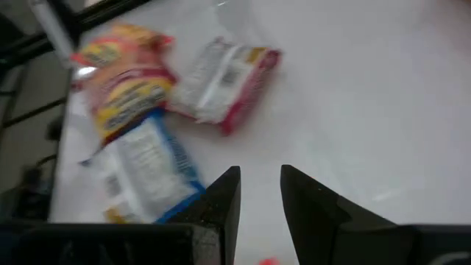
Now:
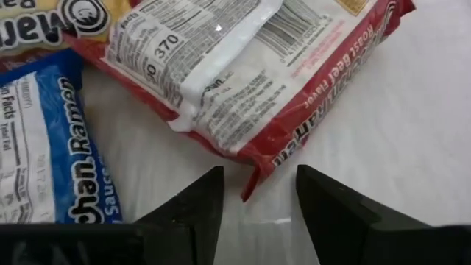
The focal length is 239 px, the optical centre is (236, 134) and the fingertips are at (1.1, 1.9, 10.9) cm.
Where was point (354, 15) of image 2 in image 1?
[252, 65]
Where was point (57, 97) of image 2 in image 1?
[160, 127]
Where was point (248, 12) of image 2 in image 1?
[213, 77]
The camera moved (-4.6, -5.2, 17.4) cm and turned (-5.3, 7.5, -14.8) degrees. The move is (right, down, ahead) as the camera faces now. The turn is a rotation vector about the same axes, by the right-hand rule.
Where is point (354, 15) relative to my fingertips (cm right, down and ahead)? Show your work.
Same point in image 1: (252, 65)
Lens distortion: small
With the camera's turn undone = (252, 65) rotated by (5.3, -7.5, 14.8) degrees = (241, 44)
Shift in x = 241 - 354 = -113 px
Pixels from centre = 241 - 236 = 5 px
Depth = (focal length * move right - pixels from centre * move ahead) / shift = (239 * (-4.6) - 5 * 17.4) / (-113) = (-1099.4 - 87) / (-113) = -1186.4 / (-113) = 10.5 cm
Right of the camera = (x - centre x) * depth / focal length = (354 - 236) * 10.5 / 239 = 5.2 cm
Down from the camera = (y - centre y) * depth / focal length = (15 - 134) * 10.5 / 239 = -5.2 cm
Offset = (right, down, depth) - fingertips = (5.2, -5.2, 10.5) - (1.1, 1.9, 10.9) = (4.1, -7.1, -0.4) cm
Between the fingers? no
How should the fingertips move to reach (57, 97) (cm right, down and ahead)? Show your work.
Same point in image 1: (160, 127)
Lens distortion: small
With the camera's turn undone = (160, 127) rotated by (5.3, -7.5, 14.8) degrees = (131, 79)
Shift in x = 131 - 57 = 74 px
Pixels from centre = 131 - 236 = -105 px
Depth = (focal length * move right - pixels from centre * move ahead) / shift = (239 * (-4.6) - (-105) * 17.4) / 74 = (-1099.4 - (-1827)) / 74 = 727.6 / 74 = 9.8 cm
Right of the camera = (x - centre x) * depth / focal length = (57 - 236) * 9.8 / 239 = -7.3 cm
Down from the camera = (y - centre y) * depth / focal length = (97 - 134) * 9.8 / 239 = -1.5 cm
Offset = (right, down, depth) - fingertips = (-7.3, -1.5, 9.8) - (1.1, 1.9, 10.9) = (-8.4, -3.4, -1.1) cm
Between the fingers? no
